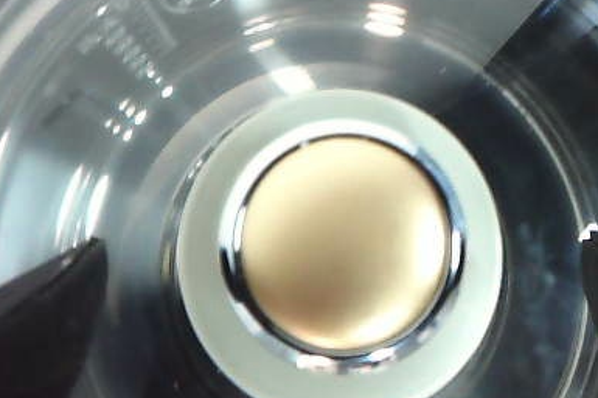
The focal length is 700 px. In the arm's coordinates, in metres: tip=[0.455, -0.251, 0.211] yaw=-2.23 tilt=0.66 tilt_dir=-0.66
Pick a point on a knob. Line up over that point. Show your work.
Knob: at (342, 241)
Spot straight below the gripper: (345, 260)
Error right in the image ≈ 0.000 m
Error up in the image ≈ 0.004 m
Image right, in the arm's axes = (cos(yaw), sin(yaw)) = (cos(-2.23), sin(-2.23)) = (-0.612, -0.790)
Image up, in the arm's axes = (-sin(yaw), cos(yaw)) = (0.790, -0.612)
Move = error right × image right + error up × image up = 0.000 × (-0.612, -0.790) + 0.004 × (0.790, -0.612) = (0.003, -0.002) m
Target = tip + move = (0.455, -0.251) + (0.003, -0.002) = (0.458, -0.253) m
Length of the move = √(0.003² + (-0.002)²) = 0.004 m
Lined up already (within 0.02 m)? 0.004 < 0.02, so yes
